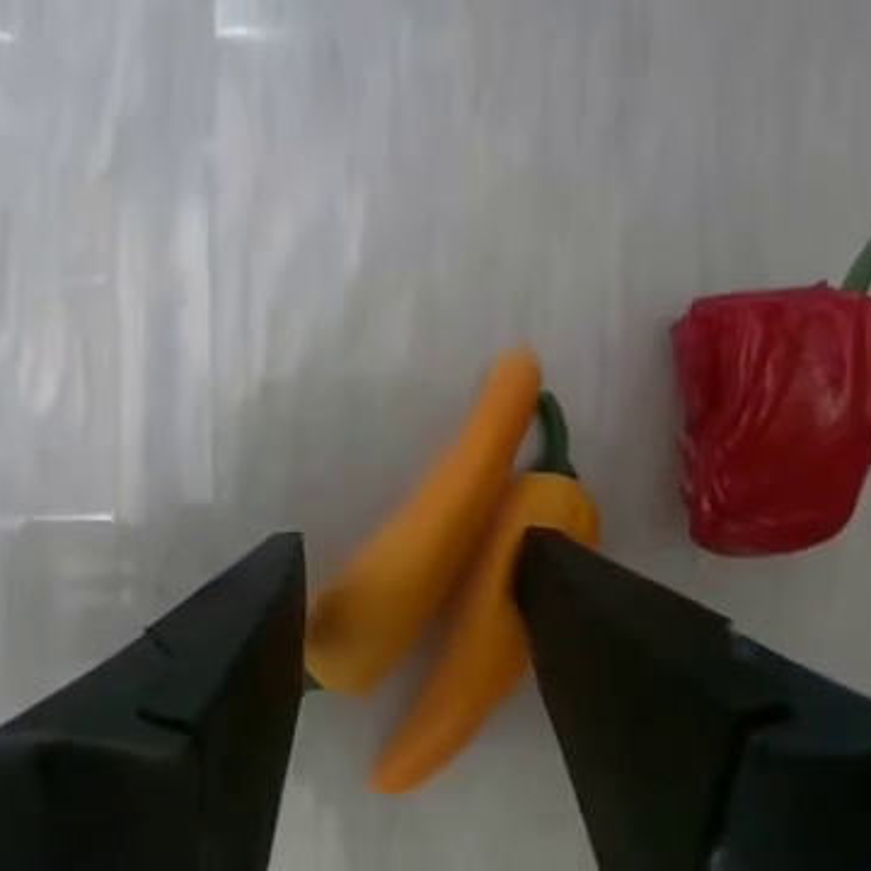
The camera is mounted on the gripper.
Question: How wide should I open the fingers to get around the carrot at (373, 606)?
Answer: 1.1cm

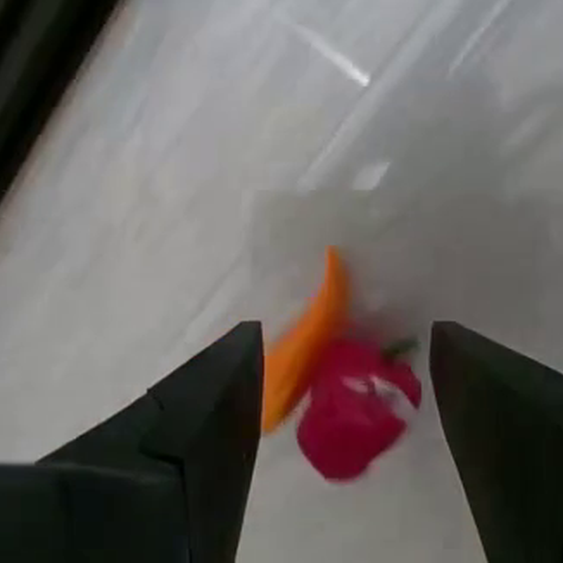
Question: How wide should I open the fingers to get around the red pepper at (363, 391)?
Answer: 2.3cm

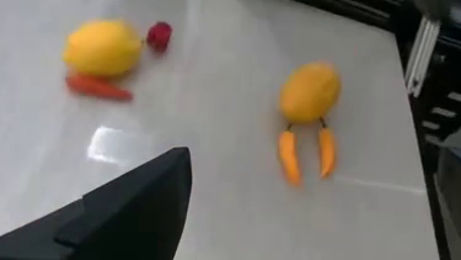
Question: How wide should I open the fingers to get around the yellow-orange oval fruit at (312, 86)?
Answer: 7.2cm

